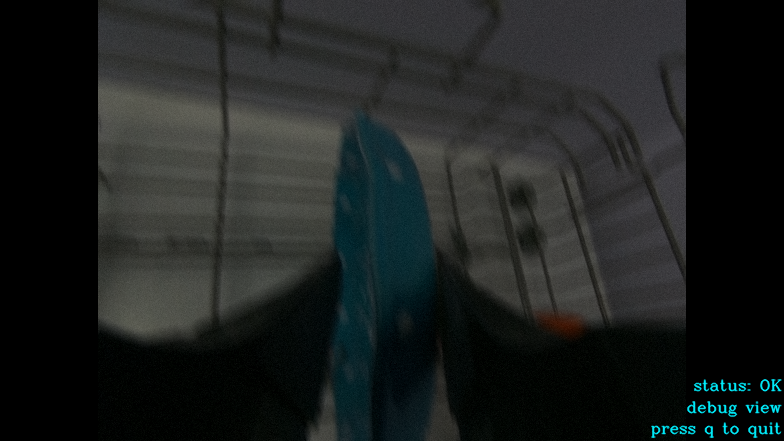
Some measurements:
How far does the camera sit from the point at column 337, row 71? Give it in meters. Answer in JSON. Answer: {"value_m": 0.315}
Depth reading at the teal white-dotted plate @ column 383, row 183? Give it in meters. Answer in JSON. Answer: {"value_m": 0.139}
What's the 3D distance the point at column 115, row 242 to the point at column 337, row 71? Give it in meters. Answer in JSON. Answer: {"value_m": 0.220}
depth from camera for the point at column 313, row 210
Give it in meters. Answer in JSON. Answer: {"value_m": 0.347}
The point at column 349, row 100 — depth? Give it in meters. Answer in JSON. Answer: {"value_m": 0.289}
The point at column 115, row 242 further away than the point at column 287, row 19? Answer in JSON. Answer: {"value": true}
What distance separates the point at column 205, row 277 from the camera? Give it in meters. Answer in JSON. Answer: {"value_m": 0.287}
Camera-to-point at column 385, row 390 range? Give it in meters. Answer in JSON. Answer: {"value_m": 0.118}
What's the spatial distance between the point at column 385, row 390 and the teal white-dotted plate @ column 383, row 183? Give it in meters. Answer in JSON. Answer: {"value_m": 0.073}
